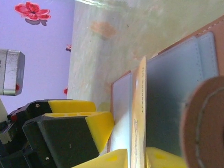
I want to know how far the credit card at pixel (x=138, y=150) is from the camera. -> 97 mm.
